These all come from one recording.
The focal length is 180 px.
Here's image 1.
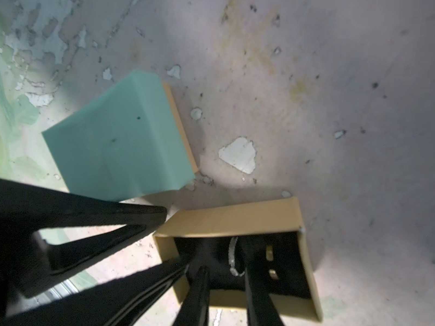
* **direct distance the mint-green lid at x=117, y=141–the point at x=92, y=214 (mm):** 34
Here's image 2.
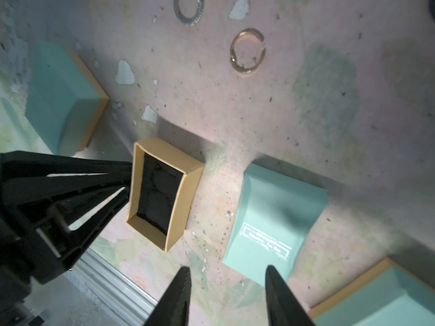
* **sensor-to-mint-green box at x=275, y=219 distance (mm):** 116
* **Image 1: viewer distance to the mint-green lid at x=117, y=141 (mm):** 89
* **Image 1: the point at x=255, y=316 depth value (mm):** 64
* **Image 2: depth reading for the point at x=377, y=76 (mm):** 89
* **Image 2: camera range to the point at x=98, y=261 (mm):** 280
